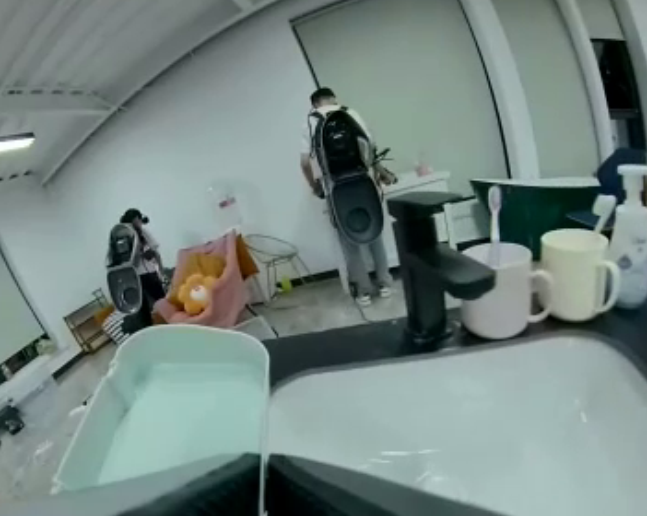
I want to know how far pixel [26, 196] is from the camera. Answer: 8.9ft
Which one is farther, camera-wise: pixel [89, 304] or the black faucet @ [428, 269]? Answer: pixel [89, 304]
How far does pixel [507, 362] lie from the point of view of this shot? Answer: 1.0ft
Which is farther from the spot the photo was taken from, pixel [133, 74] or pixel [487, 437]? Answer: pixel [133, 74]
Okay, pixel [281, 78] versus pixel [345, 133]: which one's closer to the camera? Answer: pixel [345, 133]
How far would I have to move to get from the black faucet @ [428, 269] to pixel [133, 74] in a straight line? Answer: 11.8ft
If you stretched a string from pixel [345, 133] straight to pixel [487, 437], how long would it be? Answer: 6.1ft
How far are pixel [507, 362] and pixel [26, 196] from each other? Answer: 16.9ft
